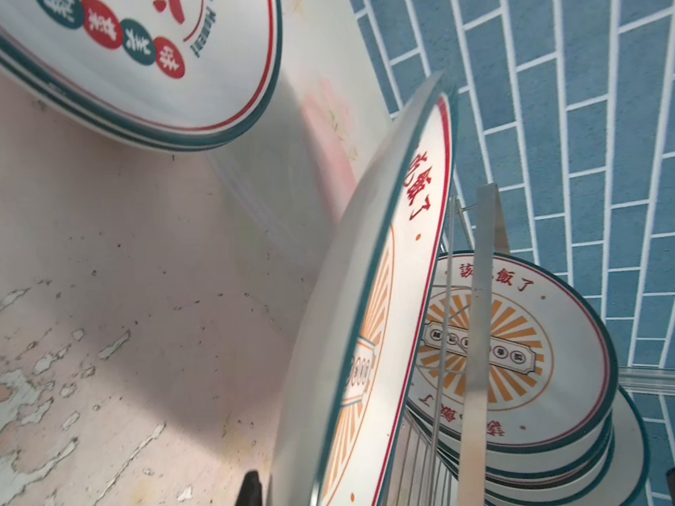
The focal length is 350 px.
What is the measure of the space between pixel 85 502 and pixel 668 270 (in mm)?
748

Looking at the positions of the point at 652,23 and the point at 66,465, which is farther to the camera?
the point at 652,23

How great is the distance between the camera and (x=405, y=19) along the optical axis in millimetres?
441

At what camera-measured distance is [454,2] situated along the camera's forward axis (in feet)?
1.386

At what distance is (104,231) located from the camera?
13.7cm

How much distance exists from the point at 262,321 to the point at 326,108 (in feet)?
0.665

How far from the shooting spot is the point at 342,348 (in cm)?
6.6

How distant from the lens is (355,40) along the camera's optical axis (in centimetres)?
40.9

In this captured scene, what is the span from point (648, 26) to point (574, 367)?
0.317 metres

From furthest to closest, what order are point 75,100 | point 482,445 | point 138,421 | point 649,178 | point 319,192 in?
point 649,178 > point 319,192 > point 482,445 > point 138,421 > point 75,100

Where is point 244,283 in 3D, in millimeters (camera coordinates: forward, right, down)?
(211, -60, 19)

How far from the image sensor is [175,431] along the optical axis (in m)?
0.156

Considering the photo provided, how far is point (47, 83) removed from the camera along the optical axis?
0.340ft

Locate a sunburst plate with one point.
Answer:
(356, 347)

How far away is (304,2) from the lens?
1.052ft

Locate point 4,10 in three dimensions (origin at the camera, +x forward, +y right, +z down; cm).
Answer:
(10.1, -10.8, -7.4)

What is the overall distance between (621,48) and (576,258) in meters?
0.293
